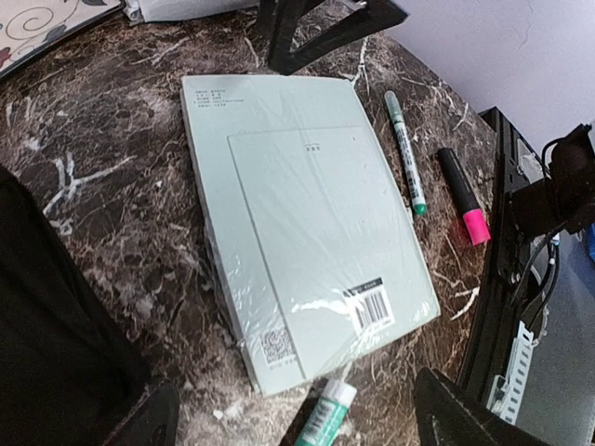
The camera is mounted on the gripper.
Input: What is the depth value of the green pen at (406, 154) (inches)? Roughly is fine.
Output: About 11 in.
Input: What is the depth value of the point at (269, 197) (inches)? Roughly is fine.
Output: About 8 in.
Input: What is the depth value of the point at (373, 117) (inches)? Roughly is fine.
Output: About 11 in.
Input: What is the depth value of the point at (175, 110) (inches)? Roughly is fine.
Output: About 8 in.
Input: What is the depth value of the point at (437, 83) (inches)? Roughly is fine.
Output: About 15 in.
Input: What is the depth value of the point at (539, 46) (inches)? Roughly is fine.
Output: About 12 in.
